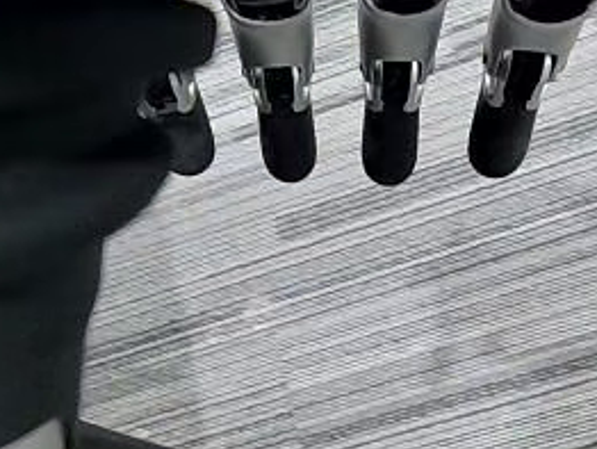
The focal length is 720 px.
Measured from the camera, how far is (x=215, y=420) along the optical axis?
2.068 feet

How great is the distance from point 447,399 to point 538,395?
0.074 m

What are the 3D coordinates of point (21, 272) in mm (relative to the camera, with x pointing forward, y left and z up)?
(61, 23, -4)

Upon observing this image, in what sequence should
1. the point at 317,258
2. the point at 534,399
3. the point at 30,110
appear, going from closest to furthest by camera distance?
the point at 30,110 < the point at 534,399 < the point at 317,258

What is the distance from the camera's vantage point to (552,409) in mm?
560

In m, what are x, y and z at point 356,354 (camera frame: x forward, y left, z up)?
(0.621, -0.051, -0.115)

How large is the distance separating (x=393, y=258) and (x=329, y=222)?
0.240 ft

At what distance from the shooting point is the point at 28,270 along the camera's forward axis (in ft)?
0.203

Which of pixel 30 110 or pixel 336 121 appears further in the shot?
pixel 336 121

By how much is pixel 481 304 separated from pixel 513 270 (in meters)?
0.042

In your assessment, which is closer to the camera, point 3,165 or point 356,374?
point 3,165

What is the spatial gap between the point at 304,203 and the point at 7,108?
643 millimetres

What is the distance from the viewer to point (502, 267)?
622mm

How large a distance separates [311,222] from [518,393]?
0.249m

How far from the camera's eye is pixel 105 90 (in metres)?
0.062

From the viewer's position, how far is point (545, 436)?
55.2cm

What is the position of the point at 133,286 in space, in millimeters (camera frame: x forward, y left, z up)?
(710, 162, -62)

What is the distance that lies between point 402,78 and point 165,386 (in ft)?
1.776

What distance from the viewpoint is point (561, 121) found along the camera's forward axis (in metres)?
0.666

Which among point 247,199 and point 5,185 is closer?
point 5,185

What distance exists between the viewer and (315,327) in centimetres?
64.2

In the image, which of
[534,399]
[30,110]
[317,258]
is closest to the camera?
[30,110]

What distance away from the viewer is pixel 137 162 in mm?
67
